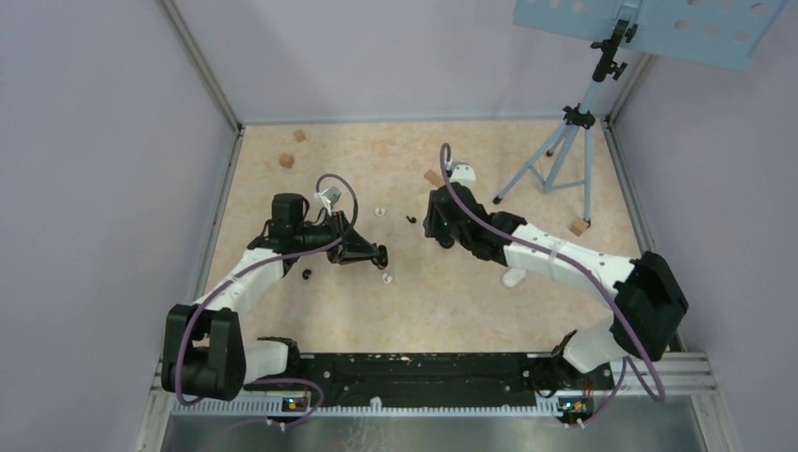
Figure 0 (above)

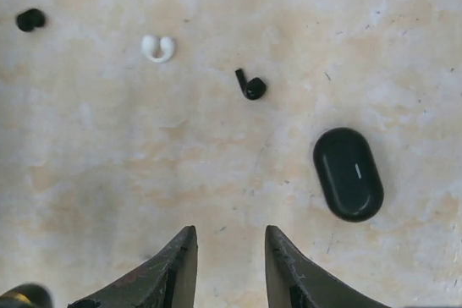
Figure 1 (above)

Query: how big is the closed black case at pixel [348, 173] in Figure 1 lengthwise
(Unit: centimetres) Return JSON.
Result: {"value_cm": 6.6}
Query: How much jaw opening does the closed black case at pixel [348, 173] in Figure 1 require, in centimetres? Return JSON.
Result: {"value_cm": 3.8}
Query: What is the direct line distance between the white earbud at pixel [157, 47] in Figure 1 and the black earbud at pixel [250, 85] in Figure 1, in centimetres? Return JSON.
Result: {"value_cm": 9.1}
